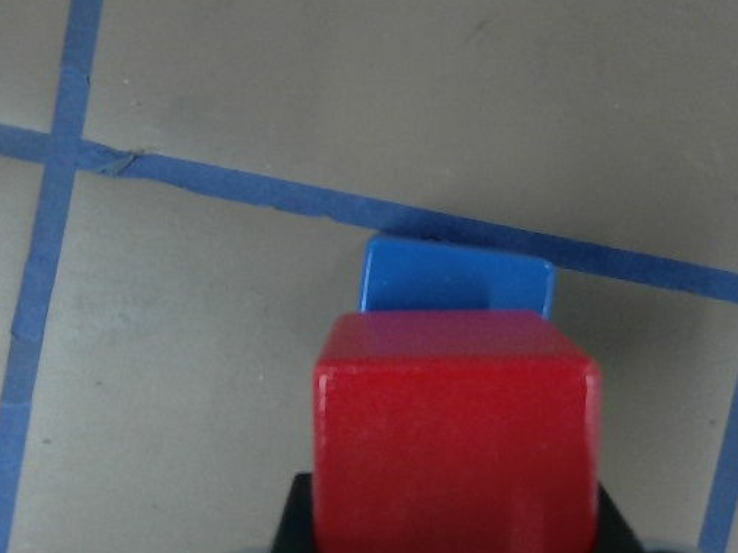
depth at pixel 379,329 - 15 cm.
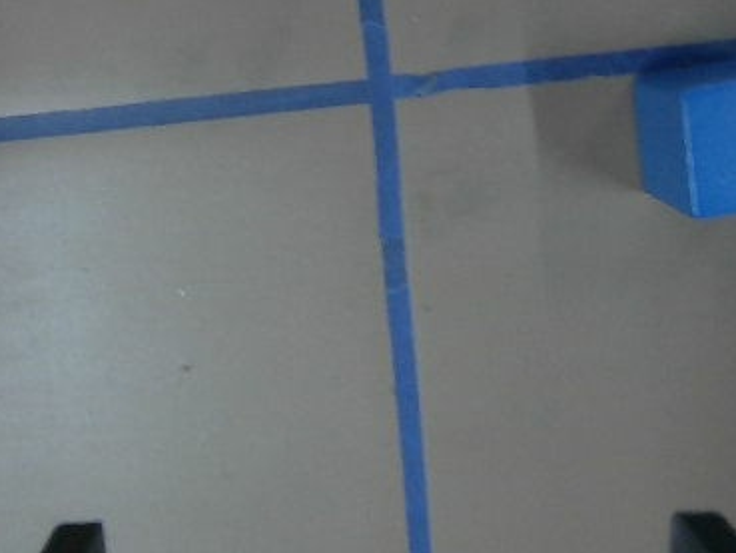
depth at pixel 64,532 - 14 cm.
